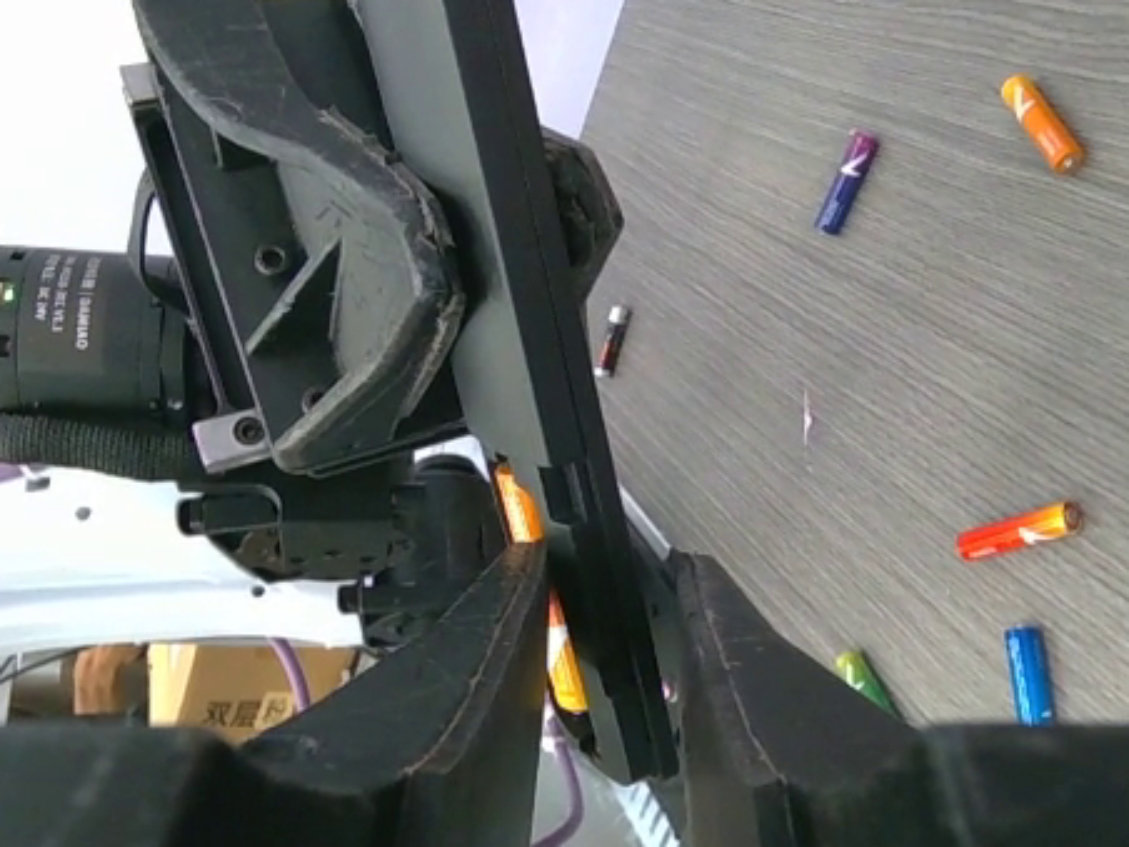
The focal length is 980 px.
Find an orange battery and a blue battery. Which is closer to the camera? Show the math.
Orange battery: at (1020, 96), depth ≈ 33.3 cm
Blue battery: at (860, 146), depth ≈ 40.3 cm
Depths: 33.3 < 40.3
Closer: orange battery
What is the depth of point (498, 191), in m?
0.115
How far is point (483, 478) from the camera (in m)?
0.461
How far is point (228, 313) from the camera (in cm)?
18.2
